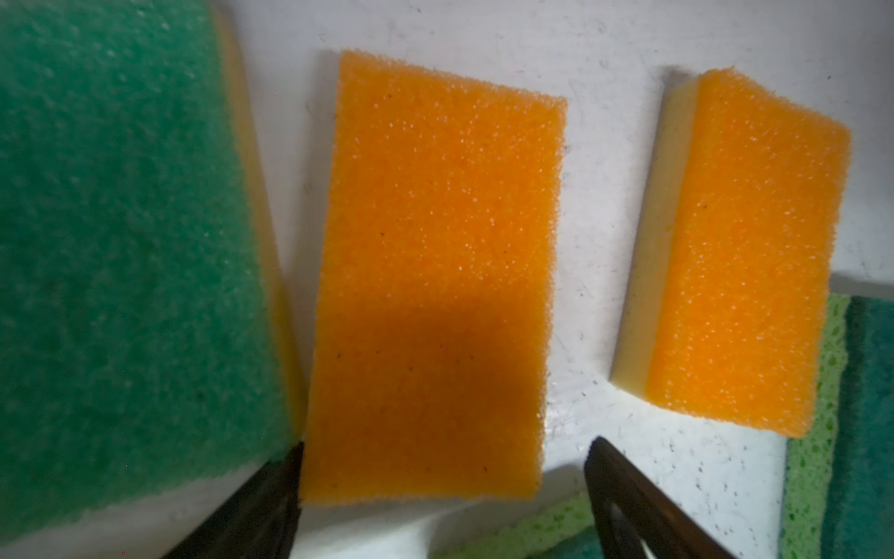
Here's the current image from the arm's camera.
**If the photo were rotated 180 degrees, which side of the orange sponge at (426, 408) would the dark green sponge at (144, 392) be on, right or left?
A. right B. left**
A

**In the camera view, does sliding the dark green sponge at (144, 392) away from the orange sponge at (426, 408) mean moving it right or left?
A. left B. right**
A

